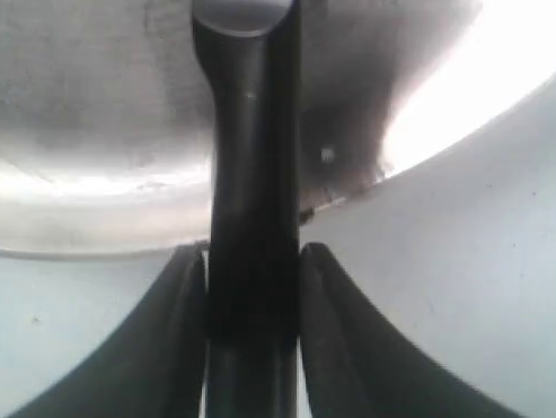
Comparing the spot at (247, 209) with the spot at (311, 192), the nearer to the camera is the spot at (247, 209).
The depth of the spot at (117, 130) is 5.3 inches.
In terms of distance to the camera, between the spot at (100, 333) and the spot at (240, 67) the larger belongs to the spot at (100, 333).
